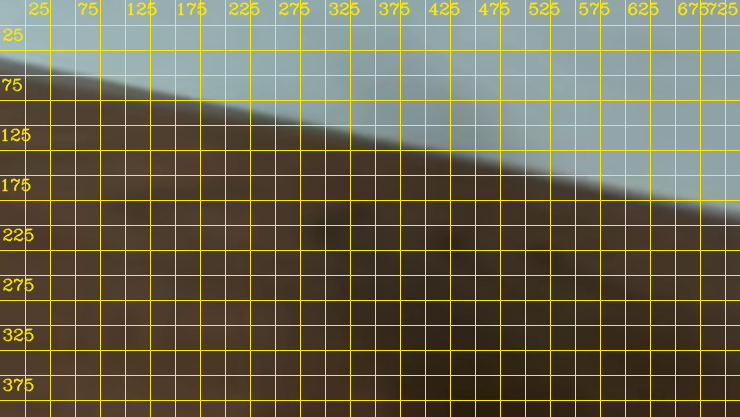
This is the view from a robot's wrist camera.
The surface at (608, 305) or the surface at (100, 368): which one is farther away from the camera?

The surface at (608, 305).

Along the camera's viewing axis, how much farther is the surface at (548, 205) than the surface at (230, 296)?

Approx. 9.7 centimeters.

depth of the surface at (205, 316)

Approx. 58.7 centimeters.

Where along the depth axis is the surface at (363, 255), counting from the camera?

Approx. 63.7 centimeters.

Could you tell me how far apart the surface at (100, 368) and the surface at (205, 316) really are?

Approx. 7.2 centimeters.

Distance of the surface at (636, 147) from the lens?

Approx. 67.6 centimeters.

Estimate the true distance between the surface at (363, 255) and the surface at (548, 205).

Approx. 15.9 centimeters.

